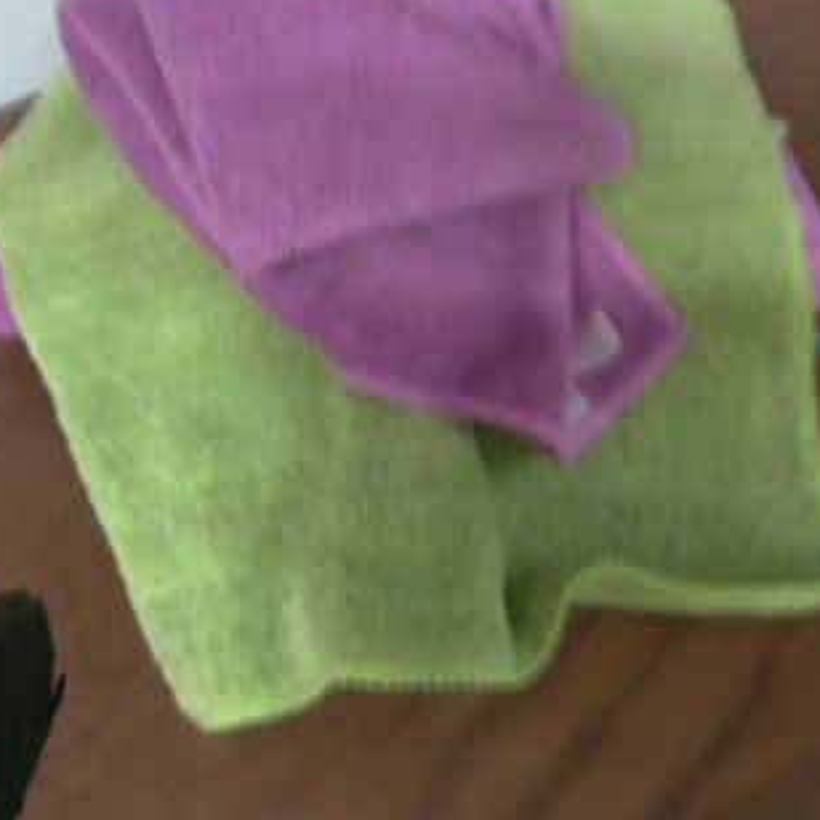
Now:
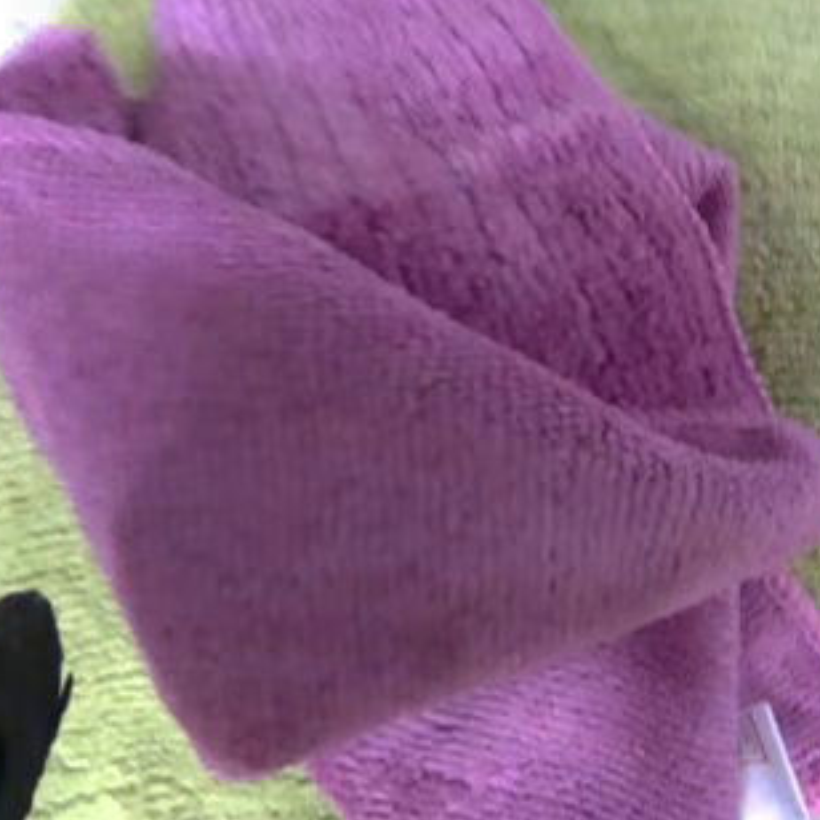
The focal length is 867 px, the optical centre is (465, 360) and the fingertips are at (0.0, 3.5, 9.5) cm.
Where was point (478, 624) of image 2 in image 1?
[406, 156]
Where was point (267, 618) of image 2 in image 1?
[286, 146]
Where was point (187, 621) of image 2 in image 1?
[241, 144]
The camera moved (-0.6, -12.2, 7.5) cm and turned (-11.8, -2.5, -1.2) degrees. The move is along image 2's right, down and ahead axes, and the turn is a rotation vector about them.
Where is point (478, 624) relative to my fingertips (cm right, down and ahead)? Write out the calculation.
Same point in image 1: (406, 156)
Lens distortion: small
Without the rotation = (406, 156) rotated by (11.8, 2.5, 1.2) degrees = (448, -45)
Shift in y = -45 − 624 = -669 px
Pixels from centre = -45 − 360 = -405 px
Depth = (focal length × move down − pixels from centre × move ahead) ÷ shift = (867 × (-12.2) − (-405) × 7.5) ÷ (-669) = (-10577.4 − (-3037.5)) ÷ (-669) = -7539.9 ÷ (-669) = 11.3 cm
Right of the camera = (x − centre x) × depth ÷ focal length = (478 − 465) × 11.3 ÷ 867 = 0.2 cm
Down from the camera = (y − centre y) × depth ÷ focal length = (624 − 360) × 11.3 ÷ 867 = 3.4 cm
Offset = (right, down, depth) − fingertips = (0.2, 3.4, 11.3) − (0.0, 3.5, 9.5) = (0.2, -0.1, 1.8) cm
Would closing now pinch that exact spot? no
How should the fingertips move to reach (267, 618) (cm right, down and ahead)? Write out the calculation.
Same point in image 1: (286, 146)
Lens distortion: small
Without the rotation = (286, 146) rotated by (11.8, 2.5, 1.2) degrees = (320, -58)
Shift in y = -58 − 618 = -676 px
Pixels from centre = -58 − 360 = -418 px
Depth = (focal length × move down − pixels from centre × move ahead) ÷ shift = (867 × (-12.2) − (-418) × 7.5) ÷ (-676) = (-10577.4 − (-3135)) ÷ (-676) = -7442.4 ÷ (-676) = 11.0 cm
Right of the camera = (x − centre x) × depth ÷ focal length = (267 − 465) × 11.0 ÷ 867 = -2.5 cm
Down from the camera = (y − centre y) × depth ÷ focal length = (618 − 360) × 11.0 ÷ 867 = 3.3 cm
Offset = (right, down, depth) − fingertips = (-2.5, 3.3, 11.0) − (0.0, 3.5, 9.5) = (-2.5, -0.2, 1.5) cm
Would closing now pinch that exact spot? maybe
